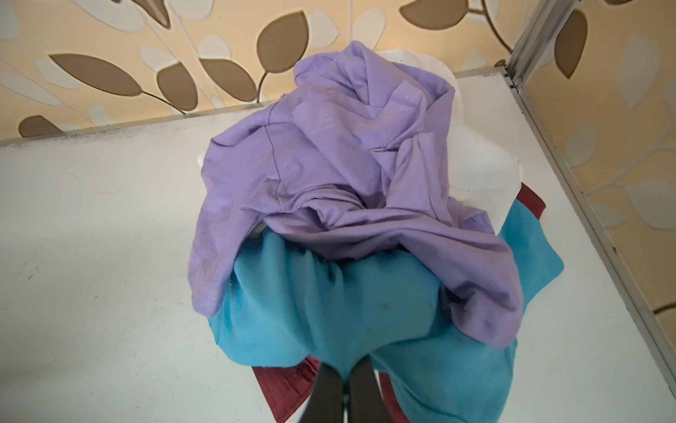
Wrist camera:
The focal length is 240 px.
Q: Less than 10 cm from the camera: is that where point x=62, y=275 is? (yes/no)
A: no
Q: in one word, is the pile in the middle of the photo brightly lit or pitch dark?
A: lit
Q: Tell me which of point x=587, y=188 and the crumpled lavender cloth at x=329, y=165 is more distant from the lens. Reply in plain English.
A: Of point x=587, y=188 and the crumpled lavender cloth at x=329, y=165, the camera is farther from point x=587, y=188.
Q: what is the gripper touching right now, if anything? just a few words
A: the blue cloth
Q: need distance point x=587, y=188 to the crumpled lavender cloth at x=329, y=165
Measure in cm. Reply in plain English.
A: A straight line from point x=587, y=188 to the crumpled lavender cloth at x=329, y=165 would be 42.8 cm long.
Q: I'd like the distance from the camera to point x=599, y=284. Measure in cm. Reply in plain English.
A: From the viewpoint of this photo, point x=599, y=284 is 28.1 cm away.
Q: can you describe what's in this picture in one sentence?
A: a dark gripper reaches into a pile of crumpled purple, blue and dark red fabric on a white surface, with leaf-patterned panels behind and to the right.
